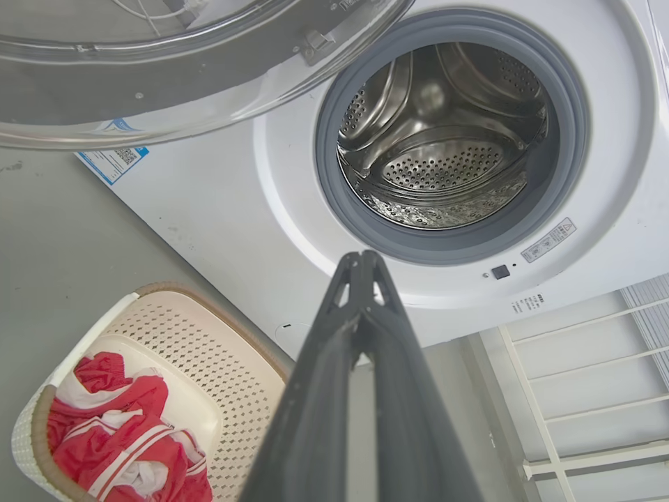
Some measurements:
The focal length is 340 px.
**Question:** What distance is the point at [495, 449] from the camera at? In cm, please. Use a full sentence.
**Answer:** The camera sees the point at [495, 449] at a depth of 161.9 centimeters.

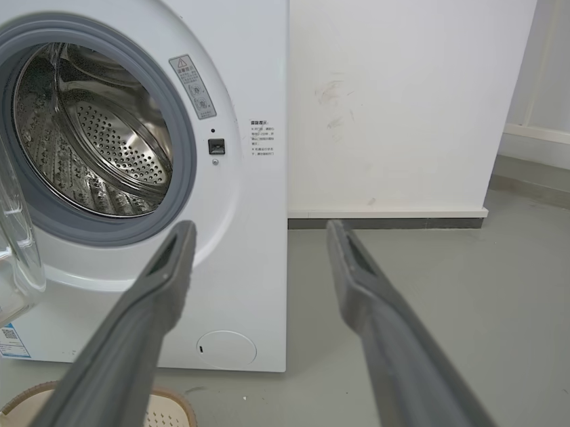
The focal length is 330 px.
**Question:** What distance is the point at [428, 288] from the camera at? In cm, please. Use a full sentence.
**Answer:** The camera sees the point at [428, 288] at a depth of 92.9 centimeters.

